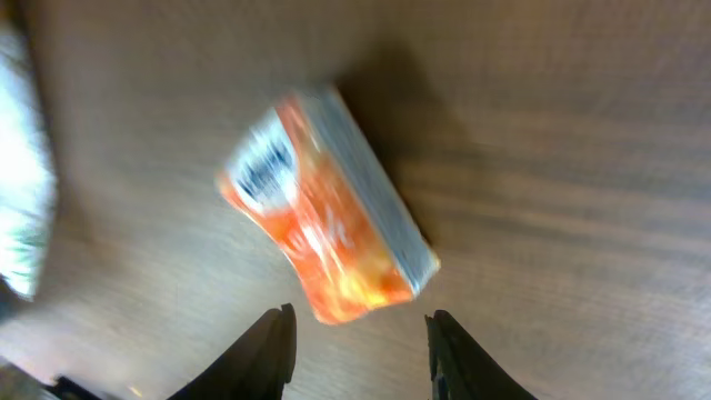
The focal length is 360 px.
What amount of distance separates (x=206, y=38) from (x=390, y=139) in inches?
3.40

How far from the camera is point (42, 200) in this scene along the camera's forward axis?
0.242 meters

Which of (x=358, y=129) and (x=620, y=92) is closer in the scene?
(x=620, y=92)

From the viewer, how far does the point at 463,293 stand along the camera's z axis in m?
0.136

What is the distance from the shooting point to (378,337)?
16.7cm

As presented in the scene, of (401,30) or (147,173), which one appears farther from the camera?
(147,173)

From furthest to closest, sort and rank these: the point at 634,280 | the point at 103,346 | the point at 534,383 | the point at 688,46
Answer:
the point at 103,346, the point at 534,383, the point at 634,280, the point at 688,46

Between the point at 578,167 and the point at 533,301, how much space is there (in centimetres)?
5.0

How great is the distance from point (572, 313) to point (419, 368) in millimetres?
72

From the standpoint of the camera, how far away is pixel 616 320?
11.4cm

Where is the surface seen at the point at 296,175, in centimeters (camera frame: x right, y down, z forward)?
(-1.8, -0.7, 11.4)

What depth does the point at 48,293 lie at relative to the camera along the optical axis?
36.2 centimetres

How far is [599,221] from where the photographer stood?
105mm

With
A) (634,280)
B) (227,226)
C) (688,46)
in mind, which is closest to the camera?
(688,46)

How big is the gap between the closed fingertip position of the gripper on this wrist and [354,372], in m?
0.106

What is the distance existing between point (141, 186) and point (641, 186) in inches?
8.99

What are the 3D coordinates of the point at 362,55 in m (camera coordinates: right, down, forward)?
(0.003, -0.047, 0.117)

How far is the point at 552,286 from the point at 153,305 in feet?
0.851

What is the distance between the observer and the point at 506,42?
9.8 centimetres

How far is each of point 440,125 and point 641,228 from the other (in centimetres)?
6.4

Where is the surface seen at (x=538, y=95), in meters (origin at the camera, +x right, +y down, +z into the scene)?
(0.052, -0.029, 0.099)

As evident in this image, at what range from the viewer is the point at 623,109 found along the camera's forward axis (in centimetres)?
9.2

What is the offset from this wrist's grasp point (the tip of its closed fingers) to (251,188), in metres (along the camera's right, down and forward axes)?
(-0.034, -0.038, 0.028)

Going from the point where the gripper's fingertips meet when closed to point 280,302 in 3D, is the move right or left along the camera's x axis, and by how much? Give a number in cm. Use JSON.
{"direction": "left", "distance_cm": 3.8}

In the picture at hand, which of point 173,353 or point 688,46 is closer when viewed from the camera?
point 688,46

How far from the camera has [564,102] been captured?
9.7cm

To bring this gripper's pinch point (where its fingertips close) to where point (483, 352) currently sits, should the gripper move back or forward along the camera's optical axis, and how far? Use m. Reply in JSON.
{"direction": "back", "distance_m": 0.025}
